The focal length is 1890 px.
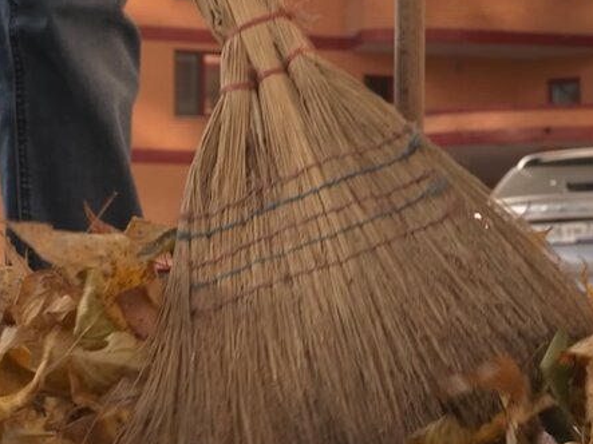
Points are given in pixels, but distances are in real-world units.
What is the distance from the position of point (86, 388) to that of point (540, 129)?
92.9 feet

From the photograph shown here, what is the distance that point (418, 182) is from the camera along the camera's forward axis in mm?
2682

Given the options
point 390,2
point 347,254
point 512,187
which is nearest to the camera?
point 347,254

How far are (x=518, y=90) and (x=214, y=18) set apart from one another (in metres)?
32.6

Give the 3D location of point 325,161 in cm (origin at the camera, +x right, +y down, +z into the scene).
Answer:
(4, -9, 266)

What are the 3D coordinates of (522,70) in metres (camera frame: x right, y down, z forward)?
(4.21, -2.84, 35.07)

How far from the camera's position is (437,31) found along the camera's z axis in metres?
32.7

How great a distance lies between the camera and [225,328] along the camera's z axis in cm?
256

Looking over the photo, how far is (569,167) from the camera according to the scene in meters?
11.6

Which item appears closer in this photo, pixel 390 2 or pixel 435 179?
pixel 435 179

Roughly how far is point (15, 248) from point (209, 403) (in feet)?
2.69

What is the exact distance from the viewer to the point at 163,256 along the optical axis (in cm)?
286

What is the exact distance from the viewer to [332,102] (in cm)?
275

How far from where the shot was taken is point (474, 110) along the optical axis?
31037 mm

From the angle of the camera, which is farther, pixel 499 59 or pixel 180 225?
pixel 499 59

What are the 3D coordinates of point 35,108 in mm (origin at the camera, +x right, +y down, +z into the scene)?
(-475, -206, 3507)

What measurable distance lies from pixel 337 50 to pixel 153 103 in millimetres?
3416

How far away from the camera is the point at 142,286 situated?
2.77m

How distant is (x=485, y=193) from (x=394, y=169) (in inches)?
5.9

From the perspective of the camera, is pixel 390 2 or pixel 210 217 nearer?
pixel 210 217

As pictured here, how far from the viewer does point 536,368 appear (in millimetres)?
2607

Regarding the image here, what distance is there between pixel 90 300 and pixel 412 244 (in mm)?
511

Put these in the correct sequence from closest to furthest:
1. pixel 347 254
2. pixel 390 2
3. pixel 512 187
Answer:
pixel 347 254, pixel 512 187, pixel 390 2
